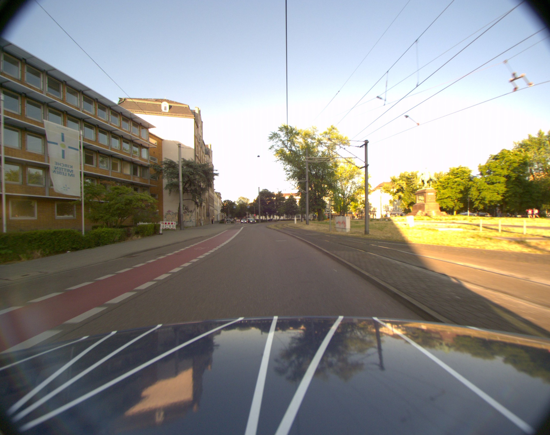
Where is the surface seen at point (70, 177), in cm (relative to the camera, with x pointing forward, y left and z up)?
(1155, 1232, 252)

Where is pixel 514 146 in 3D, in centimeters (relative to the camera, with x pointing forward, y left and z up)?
(4804, -5930, 1826)

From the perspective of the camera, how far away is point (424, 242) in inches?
417

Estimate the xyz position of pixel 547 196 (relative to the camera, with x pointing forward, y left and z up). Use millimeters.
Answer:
(42718, -60116, 5160)

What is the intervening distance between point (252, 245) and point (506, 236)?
1496 centimetres

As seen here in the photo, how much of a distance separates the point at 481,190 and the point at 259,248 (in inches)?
2292

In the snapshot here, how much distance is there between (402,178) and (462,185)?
24.3m

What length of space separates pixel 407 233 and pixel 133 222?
29.3m

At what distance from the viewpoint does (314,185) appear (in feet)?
132

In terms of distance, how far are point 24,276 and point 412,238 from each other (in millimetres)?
17763

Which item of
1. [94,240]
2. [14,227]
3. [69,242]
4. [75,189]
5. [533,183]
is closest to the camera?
[69,242]

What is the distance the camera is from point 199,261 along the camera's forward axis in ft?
26.0

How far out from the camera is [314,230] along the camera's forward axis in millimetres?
22248

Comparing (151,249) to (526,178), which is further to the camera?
(526,178)

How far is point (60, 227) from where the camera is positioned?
19.9 m

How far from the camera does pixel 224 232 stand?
2364cm

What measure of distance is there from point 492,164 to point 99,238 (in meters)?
66.3

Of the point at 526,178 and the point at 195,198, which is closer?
the point at 195,198

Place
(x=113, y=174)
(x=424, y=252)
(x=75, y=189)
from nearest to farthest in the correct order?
(x=424, y=252) → (x=75, y=189) → (x=113, y=174)

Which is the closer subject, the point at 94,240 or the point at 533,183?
the point at 94,240

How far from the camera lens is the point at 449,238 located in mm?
11228

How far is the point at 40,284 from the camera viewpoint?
5750 mm

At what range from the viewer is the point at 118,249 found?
35.0ft
